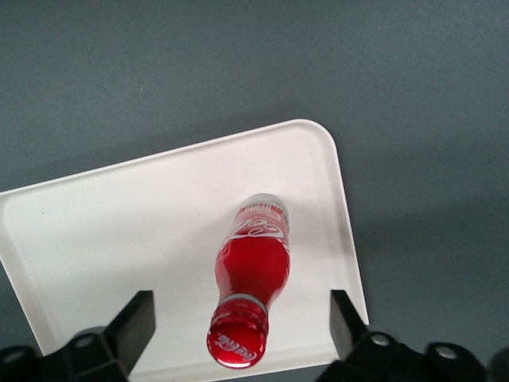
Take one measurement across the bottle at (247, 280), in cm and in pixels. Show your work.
Actual size ≈ 4.0 cm
Edge pixels: (216, 273), (281, 289)
Apparent size = √((281 - 216)² + (289 - 273)²) = 67 px
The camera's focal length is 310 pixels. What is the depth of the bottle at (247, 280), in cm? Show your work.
Distance = focal length · actual size / apparent size = 310 · 4.0 / 67 = 18.5 cm
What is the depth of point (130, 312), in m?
0.120
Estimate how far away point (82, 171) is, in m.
0.316
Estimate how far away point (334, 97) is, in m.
0.287
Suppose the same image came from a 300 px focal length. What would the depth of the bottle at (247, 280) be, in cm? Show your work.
Distance = focal length · actual size / apparent size = 300 · 4.0 / 67 = 17.9 cm
